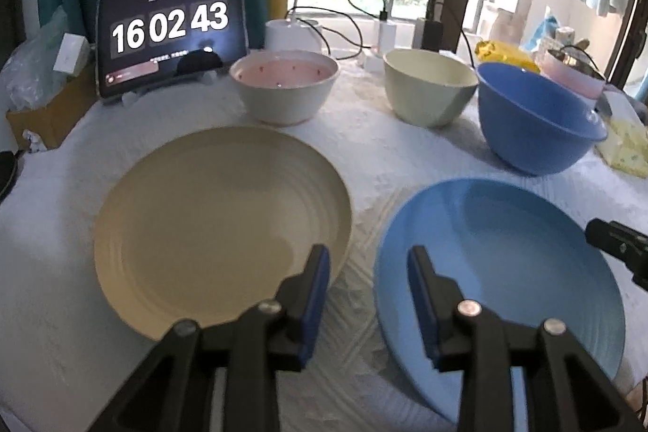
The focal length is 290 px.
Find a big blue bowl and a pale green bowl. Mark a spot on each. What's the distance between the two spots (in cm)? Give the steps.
Big blue bowl: pixel (532, 118), depth ≈ 21.1 cm
Pale green bowl: pixel (428, 85), depth ≈ 27.4 cm
Offset across the image ≈ 8.9 cm
Depth offset = 27.4 − 21.1 = 6.3 cm
Straight-line distance = √(offset across the image² + depth offset²) = √(8.9² + 6.3²) = 10.9 cm
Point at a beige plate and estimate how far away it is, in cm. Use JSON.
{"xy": [217, 226], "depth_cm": 18.9}
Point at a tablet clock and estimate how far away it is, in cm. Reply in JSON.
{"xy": [170, 28], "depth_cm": 30.4}
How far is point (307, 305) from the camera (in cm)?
8.0
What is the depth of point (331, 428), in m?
0.11
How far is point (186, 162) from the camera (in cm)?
21.6
